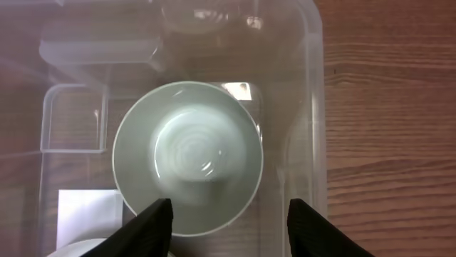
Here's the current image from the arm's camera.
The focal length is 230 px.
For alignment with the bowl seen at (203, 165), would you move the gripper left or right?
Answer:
left
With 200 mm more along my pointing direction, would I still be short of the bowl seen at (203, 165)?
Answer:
No.
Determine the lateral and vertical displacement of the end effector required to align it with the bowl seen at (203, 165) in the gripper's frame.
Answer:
23 mm left and 60 mm down.
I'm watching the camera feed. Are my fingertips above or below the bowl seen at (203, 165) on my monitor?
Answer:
Below.
